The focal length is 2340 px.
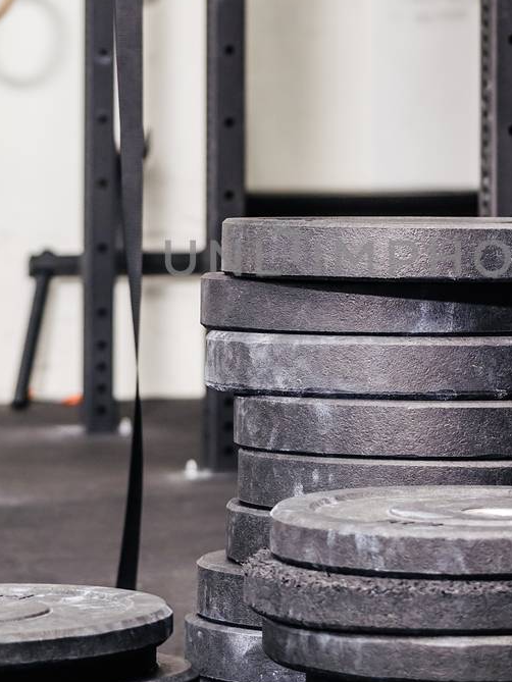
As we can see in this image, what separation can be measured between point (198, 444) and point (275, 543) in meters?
3.71

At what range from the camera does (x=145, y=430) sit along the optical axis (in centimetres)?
653

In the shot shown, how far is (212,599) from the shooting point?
2.85 metres

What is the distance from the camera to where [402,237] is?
8.76 feet

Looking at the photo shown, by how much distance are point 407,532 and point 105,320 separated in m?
4.15

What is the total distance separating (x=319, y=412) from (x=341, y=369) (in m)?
0.06

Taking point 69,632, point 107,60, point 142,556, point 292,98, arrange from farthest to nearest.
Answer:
1. point 292,98
2. point 107,60
3. point 142,556
4. point 69,632

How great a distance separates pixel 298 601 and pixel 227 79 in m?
3.42

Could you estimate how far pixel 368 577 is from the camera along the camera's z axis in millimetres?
2273

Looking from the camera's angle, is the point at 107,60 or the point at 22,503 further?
the point at 107,60

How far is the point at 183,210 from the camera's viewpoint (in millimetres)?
6718

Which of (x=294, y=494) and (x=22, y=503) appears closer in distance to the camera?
(x=294, y=494)

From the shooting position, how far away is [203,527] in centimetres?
494

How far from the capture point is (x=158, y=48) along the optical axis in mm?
6623

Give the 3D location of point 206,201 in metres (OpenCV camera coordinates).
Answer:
(-0.12, -0.35, 5.85)

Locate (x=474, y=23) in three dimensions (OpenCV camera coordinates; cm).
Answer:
(70, -102, 750)

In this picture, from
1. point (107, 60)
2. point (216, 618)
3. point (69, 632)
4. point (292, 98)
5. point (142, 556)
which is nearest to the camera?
point (69, 632)

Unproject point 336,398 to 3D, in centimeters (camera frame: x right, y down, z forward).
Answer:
(9, 7, 271)

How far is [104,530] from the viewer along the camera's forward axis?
4881 mm

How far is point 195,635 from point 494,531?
2.40 ft

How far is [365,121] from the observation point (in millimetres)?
7401

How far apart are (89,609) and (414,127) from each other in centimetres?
500

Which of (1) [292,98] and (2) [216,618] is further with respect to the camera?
(1) [292,98]
